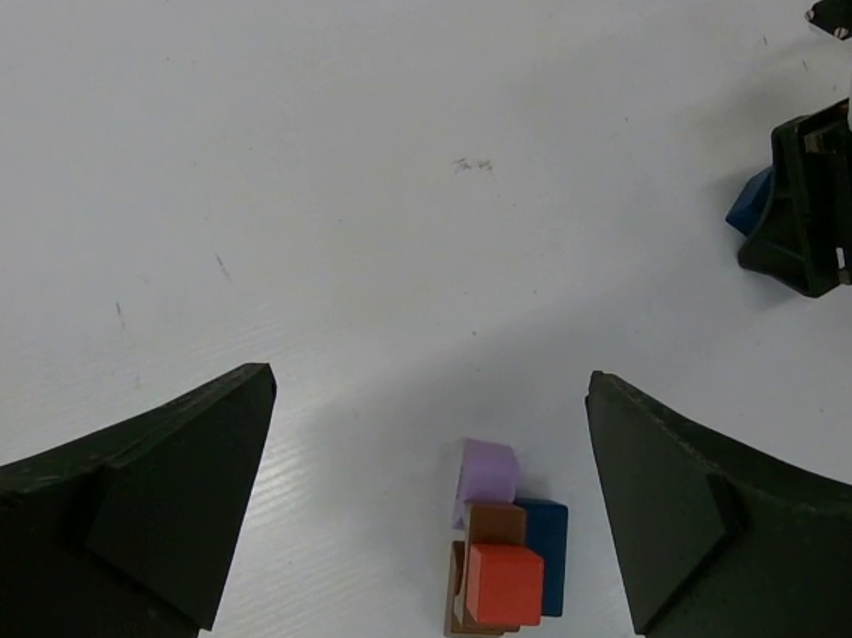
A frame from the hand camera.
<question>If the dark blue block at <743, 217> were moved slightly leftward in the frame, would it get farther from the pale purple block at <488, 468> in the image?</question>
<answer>no</answer>
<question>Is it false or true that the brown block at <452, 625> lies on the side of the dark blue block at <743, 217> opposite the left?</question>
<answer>false</answer>
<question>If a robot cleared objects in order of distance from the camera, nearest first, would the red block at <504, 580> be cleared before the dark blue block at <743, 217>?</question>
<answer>yes</answer>
